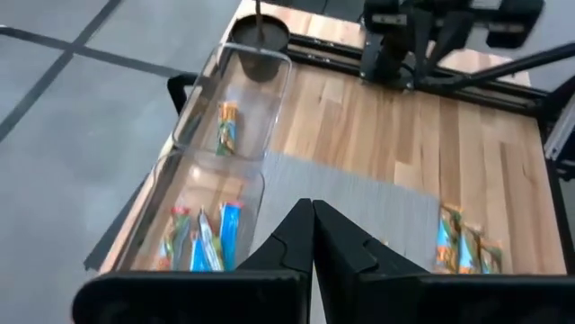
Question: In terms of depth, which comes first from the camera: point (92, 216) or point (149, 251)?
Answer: Point (149, 251).

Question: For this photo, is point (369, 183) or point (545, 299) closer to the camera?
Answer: Point (545, 299).

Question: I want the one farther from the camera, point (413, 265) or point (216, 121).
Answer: Point (216, 121).

